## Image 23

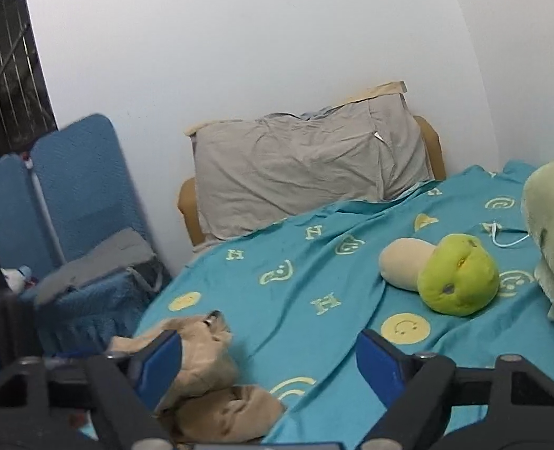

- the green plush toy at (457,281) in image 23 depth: 487 mm
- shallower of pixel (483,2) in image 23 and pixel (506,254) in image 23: pixel (506,254) in image 23
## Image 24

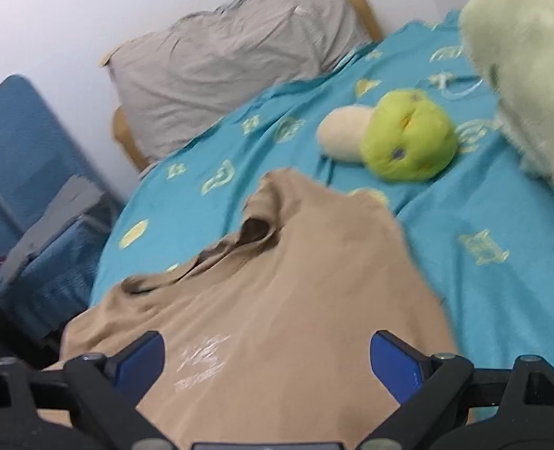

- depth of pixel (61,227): 984 mm
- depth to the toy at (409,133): 431 mm
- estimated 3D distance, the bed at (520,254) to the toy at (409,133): 192 mm
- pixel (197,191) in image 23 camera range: 1179 mm
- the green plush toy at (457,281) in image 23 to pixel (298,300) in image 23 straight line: 276 mm
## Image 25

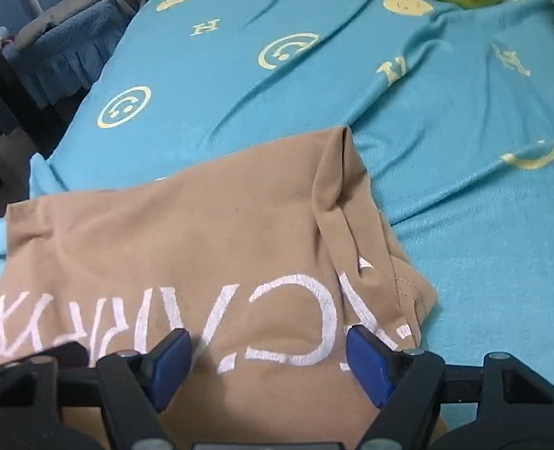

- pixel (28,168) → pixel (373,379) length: 1504 mm
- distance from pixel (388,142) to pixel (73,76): 1050 mm
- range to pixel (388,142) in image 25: 277 mm
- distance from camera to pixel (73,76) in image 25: 984 mm
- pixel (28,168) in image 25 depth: 1242 mm
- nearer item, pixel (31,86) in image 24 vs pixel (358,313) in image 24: pixel (358,313) in image 24
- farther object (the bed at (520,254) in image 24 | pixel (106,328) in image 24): pixel (106,328) in image 24
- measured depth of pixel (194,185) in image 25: 221 mm
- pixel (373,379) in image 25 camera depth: 106 mm
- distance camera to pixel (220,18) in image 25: 534 mm
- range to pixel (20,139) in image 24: 1147 mm
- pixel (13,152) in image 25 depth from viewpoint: 1369 mm
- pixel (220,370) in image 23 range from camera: 380 mm
